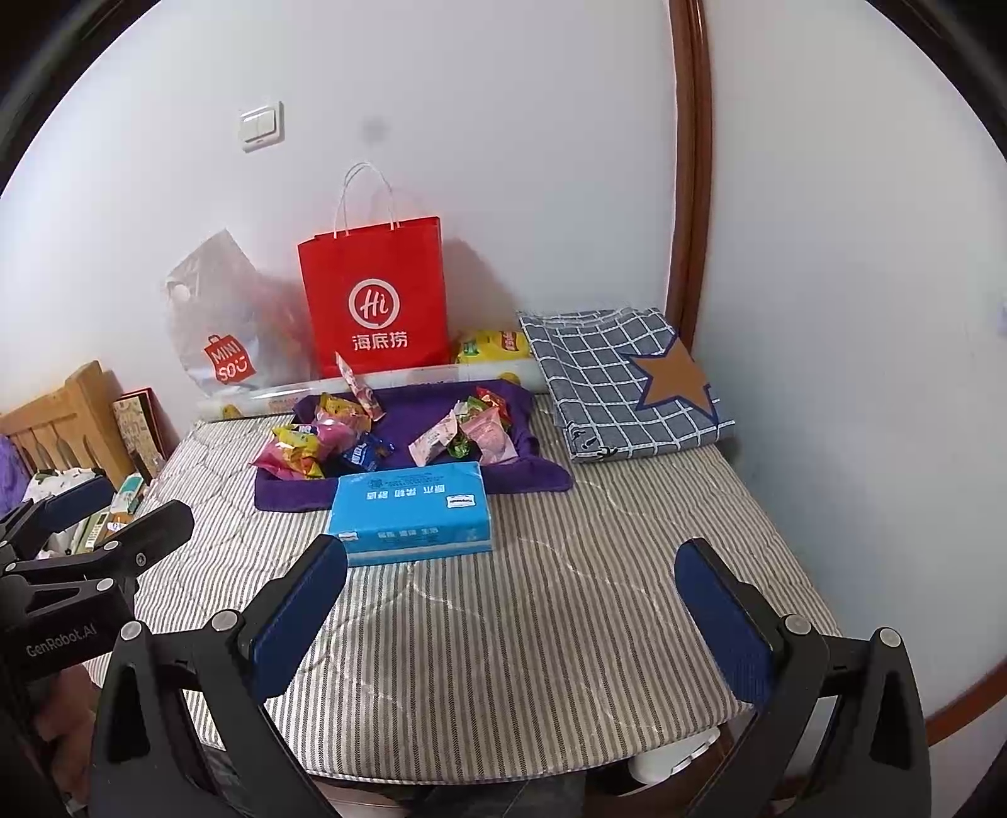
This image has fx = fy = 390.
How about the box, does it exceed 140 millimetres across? No.
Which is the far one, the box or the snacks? The snacks.
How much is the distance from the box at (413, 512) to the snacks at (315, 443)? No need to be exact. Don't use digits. One hundred sixty-seven millimetres.
